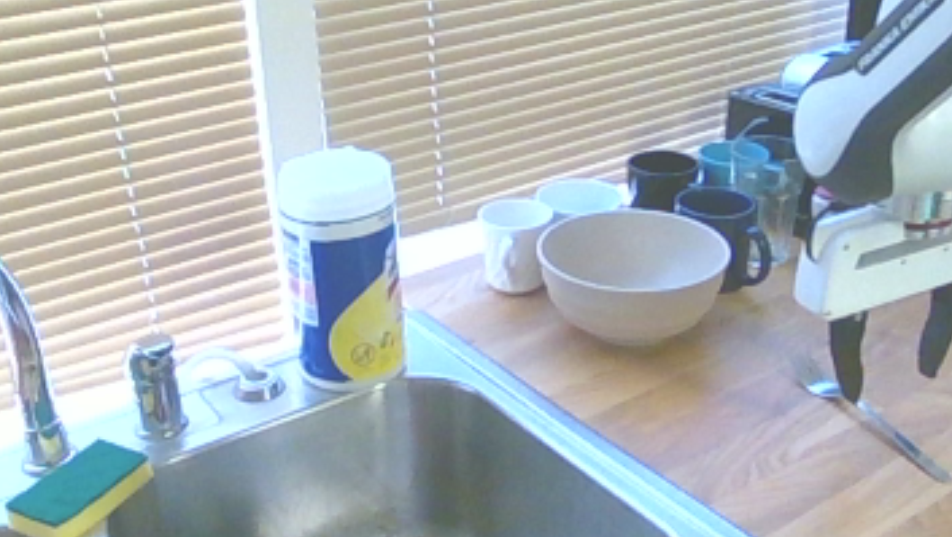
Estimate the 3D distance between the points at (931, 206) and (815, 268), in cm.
9.4
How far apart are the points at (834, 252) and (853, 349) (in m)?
0.105
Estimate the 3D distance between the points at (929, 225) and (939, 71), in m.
0.262
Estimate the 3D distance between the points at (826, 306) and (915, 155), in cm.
18.1
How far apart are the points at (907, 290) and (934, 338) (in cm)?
8.8
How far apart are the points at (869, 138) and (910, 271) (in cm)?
23.1
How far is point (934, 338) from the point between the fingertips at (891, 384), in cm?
5.3
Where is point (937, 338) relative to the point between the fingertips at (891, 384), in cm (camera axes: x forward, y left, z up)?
-0.9, -3.5, 4.0
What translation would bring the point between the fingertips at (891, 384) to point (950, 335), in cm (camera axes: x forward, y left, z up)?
-1.2, -4.5, 4.3
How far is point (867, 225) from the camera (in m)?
0.808
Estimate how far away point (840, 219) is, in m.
0.812
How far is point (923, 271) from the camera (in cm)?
84.5
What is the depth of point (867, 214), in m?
0.820
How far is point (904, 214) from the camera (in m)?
0.802
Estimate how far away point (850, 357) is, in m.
0.863
